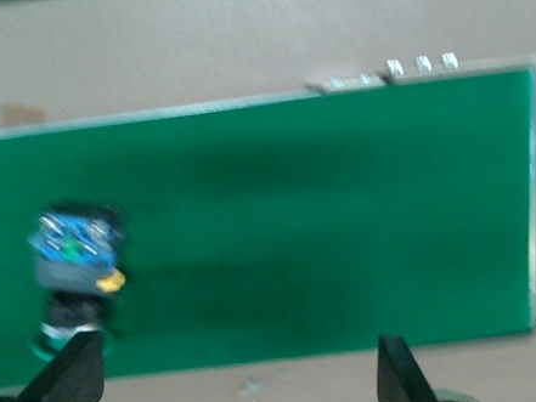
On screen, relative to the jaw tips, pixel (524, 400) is lower.
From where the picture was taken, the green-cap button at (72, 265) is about 25 cm away.
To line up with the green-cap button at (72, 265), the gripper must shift left.
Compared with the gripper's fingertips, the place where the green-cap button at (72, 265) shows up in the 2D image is higher.
